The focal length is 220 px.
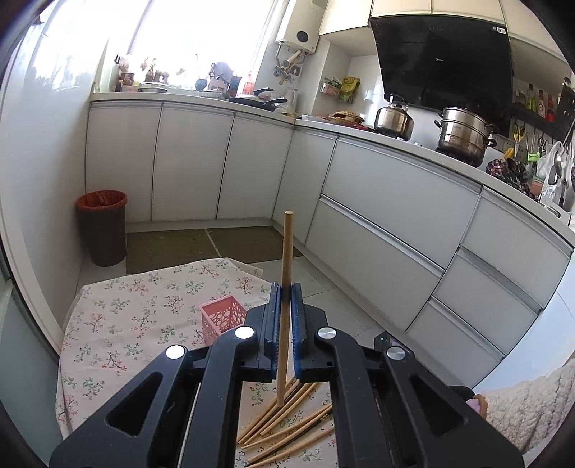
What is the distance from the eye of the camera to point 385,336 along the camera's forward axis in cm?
32.4

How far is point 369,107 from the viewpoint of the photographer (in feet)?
4.66

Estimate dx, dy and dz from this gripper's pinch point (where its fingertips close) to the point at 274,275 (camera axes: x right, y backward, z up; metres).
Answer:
(-0.066, -0.992, -0.167)

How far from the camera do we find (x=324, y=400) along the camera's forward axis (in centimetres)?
33.3

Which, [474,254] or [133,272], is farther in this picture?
[133,272]

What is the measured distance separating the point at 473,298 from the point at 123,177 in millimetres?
1610

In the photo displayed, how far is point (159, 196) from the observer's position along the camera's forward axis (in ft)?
3.45

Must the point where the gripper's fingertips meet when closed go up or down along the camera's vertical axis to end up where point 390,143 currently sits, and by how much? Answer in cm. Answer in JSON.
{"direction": "up", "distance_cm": 40.6}

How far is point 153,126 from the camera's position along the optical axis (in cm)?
85.2

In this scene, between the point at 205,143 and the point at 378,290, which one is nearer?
the point at 378,290

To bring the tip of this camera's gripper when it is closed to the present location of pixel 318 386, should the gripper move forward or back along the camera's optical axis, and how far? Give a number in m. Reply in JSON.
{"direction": "forward", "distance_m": 0.230}

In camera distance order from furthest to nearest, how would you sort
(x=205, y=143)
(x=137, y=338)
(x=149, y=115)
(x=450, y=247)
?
1. (x=205, y=143)
2. (x=149, y=115)
3. (x=450, y=247)
4. (x=137, y=338)

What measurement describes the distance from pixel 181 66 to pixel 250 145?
953mm

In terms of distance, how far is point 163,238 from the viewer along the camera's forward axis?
112.7cm

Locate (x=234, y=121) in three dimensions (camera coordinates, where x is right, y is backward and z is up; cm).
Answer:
(-29.3, -108.1, 62.4)

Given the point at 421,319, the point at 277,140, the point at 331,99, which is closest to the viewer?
the point at 421,319

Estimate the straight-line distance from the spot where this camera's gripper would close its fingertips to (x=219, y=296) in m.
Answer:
0.45

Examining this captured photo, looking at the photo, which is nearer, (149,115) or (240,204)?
(149,115)

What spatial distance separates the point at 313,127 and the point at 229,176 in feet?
1.85

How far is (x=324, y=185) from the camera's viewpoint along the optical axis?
1136 millimetres

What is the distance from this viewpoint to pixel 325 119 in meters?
1.46

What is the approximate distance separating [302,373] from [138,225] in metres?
1.32

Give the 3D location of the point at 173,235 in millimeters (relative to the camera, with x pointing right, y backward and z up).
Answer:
(-672, -1179, 1)

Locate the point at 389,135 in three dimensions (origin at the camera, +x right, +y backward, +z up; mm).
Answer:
(555, -1039, 549)

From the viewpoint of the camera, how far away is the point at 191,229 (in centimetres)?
128.9

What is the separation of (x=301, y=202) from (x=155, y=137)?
897 mm

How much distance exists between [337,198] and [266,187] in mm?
534
